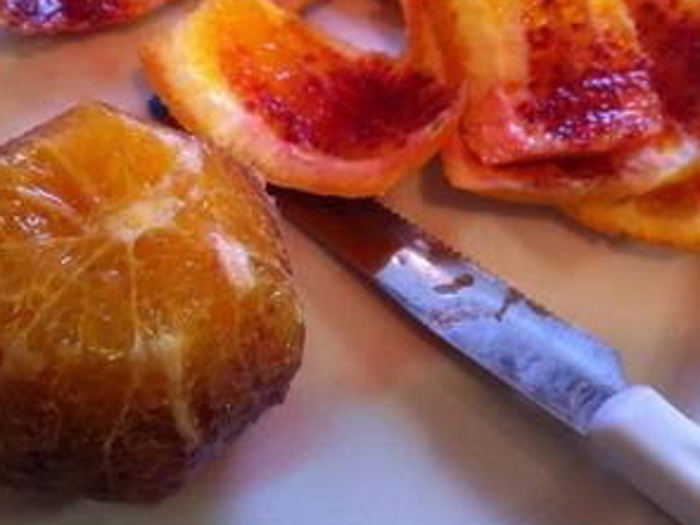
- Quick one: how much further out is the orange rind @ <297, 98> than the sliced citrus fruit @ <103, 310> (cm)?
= 6.9
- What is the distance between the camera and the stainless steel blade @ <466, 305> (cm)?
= 31.5
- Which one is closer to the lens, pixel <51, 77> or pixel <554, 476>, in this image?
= pixel <554, 476>
